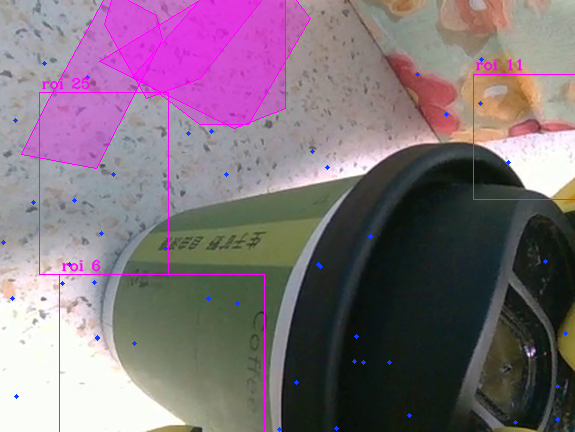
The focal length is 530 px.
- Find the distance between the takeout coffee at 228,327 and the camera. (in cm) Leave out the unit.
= 11
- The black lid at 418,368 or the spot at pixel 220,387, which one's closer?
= black lid at 418,368
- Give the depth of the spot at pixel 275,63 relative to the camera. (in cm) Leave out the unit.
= 22
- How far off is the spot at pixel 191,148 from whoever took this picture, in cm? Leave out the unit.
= 19
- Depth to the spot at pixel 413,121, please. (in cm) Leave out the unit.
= 28
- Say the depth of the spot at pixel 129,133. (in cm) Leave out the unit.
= 18
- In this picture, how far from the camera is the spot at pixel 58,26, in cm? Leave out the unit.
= 16
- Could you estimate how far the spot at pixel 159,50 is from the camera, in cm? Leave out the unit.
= 18
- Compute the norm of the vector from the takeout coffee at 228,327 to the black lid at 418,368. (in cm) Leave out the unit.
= 4
